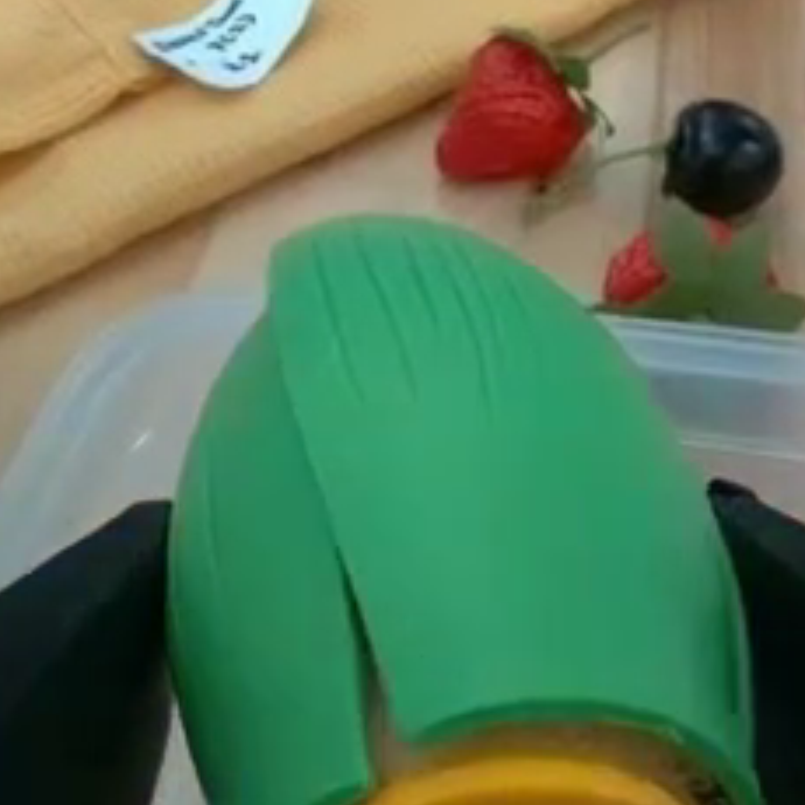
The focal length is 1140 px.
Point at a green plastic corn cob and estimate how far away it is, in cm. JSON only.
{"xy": [460, 593], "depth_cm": 7.5}
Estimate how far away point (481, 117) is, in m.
0.253
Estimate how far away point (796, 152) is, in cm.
26.1
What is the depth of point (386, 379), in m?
0.088
